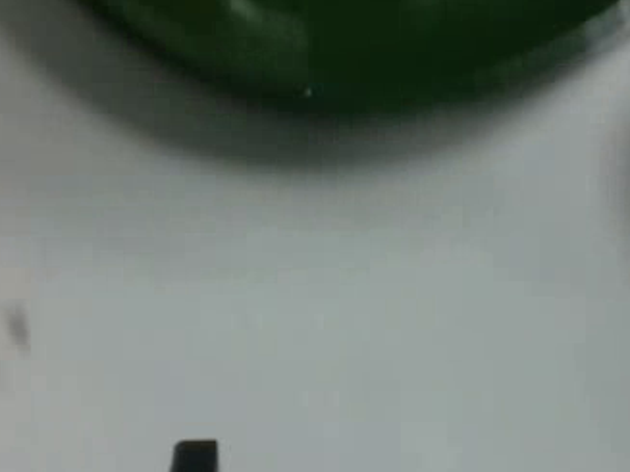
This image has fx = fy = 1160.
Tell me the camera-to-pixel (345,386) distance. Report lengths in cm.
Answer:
31.9 centimeters
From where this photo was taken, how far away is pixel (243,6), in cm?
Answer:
32.0 centimeters
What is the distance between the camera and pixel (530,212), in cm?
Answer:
33.2 centimeters
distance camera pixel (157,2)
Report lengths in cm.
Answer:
31.4 centimeters
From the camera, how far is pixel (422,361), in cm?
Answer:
32.3 centimeters
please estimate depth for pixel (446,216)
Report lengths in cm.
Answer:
32.8 centimeters
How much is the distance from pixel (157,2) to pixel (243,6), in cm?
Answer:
2.4 centimeters
